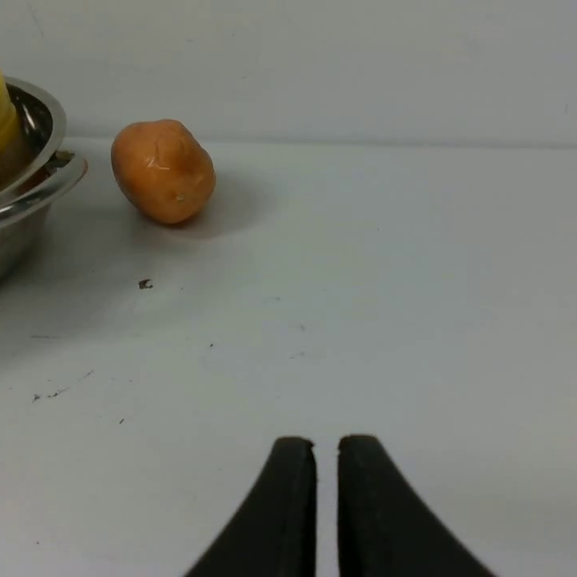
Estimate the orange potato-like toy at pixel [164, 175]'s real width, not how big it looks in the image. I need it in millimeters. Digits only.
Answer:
72
